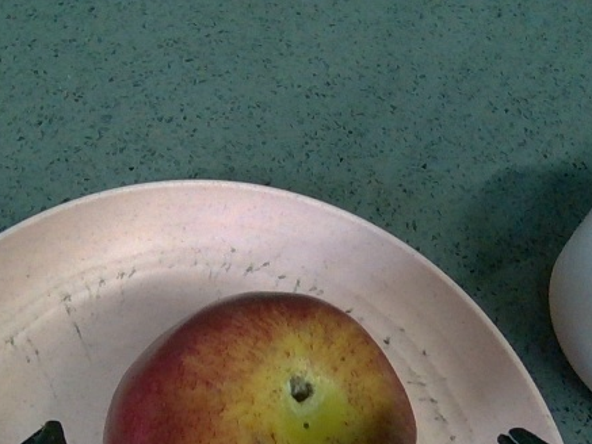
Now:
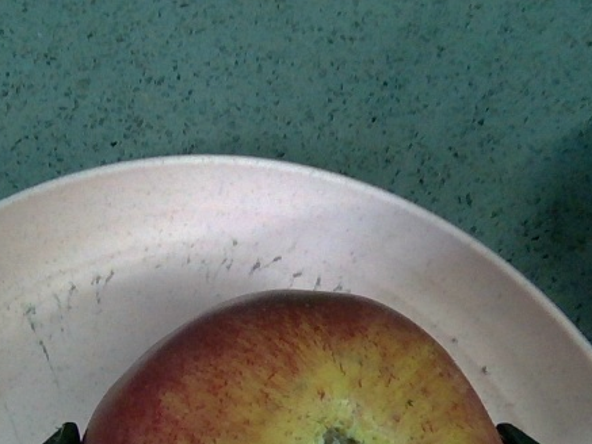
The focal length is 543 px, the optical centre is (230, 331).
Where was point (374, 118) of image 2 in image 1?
[341, 159]
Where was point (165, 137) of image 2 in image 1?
[174, 165]
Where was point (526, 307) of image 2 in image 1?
[455, 304]
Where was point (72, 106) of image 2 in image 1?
[96, 136]
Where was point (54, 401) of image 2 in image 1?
[86, 370]
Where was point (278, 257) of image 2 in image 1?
[267, 263]
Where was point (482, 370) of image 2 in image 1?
[423, 352]
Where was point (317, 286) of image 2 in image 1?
[297, 286]
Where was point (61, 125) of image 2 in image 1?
[88, 151]
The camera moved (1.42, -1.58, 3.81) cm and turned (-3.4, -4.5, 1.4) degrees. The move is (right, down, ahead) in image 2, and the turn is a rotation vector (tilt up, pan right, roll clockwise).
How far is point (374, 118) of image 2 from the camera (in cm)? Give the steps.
In image 1: (341, 159)
Lens distortion: small
Corrected for the turn = (341, 159) rotated by (3.4, 4.5, -1.4) degrees = (384, 116)
Disparity in x = 384 - 374 = 10 px
Pixels from centre = 384 - 230 = 154 px
Depth = (focal length × move right - pixels from centre × move ahead) / disparity = (543 × 1.42 - 154 × 3.81) / 10 = (771.06 - 586.74) / 10 = 184.32 / 10 = 18.4 cm
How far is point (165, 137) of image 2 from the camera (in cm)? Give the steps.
In image 1: (174, 165)
Lens distortion: small
Corrected for the turn = (174, 165) rotated by (3.4, 4.5, -1.4) degrees = (212, 131)
Disparity in x = 212 - 165 = 47 px
Pixels from centre = 212 - 230 = -18 px
Depth = (focal length × move right - pixels from centre × move ahead) / disparity = (543 × 1.42 - (-18) × 3.81) / 47 = (771.06 - (-68.58)) / 47 = 839.64 / 47 = 17.9 cm
